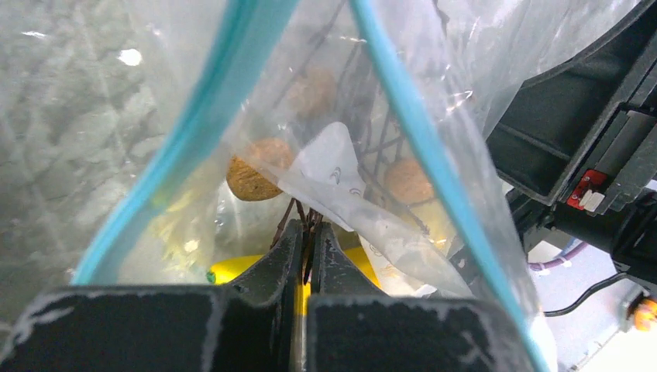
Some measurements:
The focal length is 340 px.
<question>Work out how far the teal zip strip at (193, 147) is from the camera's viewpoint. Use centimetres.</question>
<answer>It's about 16.1 cm away.</answer>
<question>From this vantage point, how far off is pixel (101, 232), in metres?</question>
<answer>The camera is 0.156 m from pixel (101, 232).</answer>
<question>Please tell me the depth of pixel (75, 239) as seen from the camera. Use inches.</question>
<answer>The depth is 6.0 in.</answer>
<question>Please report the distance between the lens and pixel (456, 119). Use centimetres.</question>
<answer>Close to 19.6 cm.</answer>
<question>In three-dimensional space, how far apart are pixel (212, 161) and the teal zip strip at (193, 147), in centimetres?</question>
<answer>About 1.2 cm, straight-line.</answer>
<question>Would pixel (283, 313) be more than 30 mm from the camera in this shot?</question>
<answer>yep</answer>
